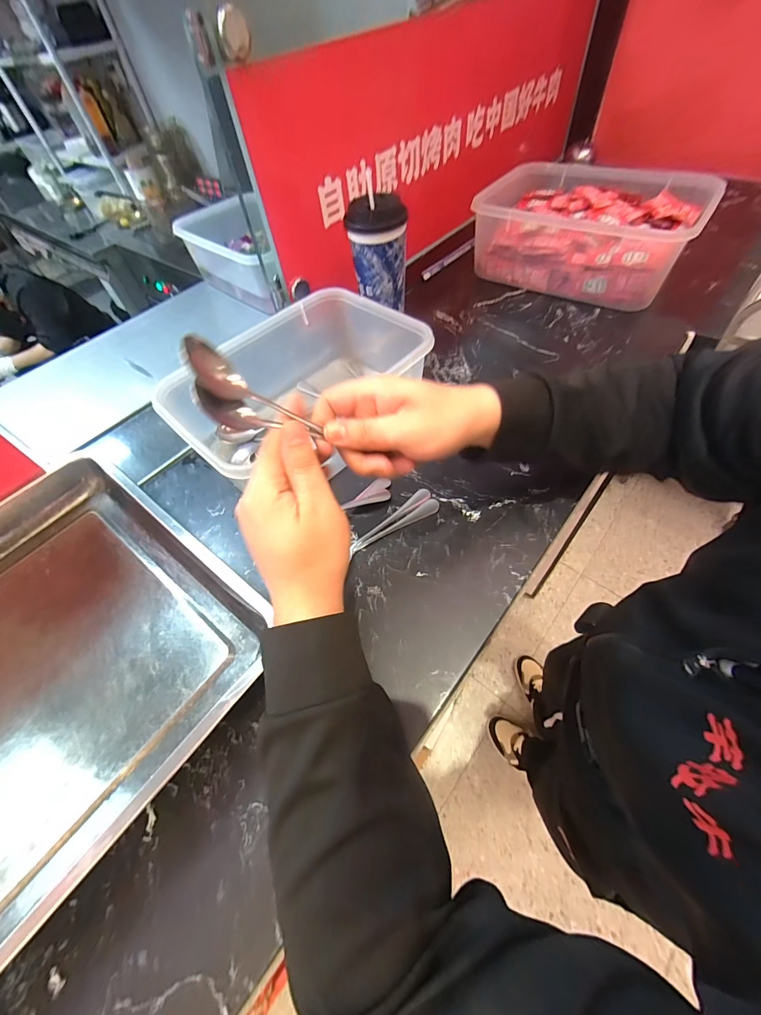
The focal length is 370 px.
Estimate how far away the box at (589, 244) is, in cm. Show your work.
Edge pixels: (471, 204), (709, 221)
True span: about 42.6 cm
Apparent span = sqrt((709 - 471)^2 + (221 - 204)^2) = 239 px
Distance from the camera = focal length * true span / apparent span = 370 * 42.6 / 239 = 65.9 cm
